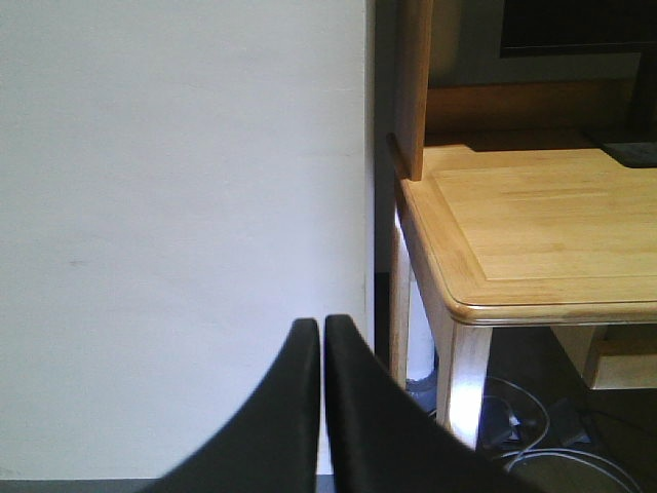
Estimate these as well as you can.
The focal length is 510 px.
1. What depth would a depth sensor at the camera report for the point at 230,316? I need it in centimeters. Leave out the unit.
84.2
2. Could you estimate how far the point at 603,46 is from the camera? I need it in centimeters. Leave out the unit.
70.3
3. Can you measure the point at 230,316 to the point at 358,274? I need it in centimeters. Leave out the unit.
22.5
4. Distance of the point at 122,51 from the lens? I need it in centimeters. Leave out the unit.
65.3
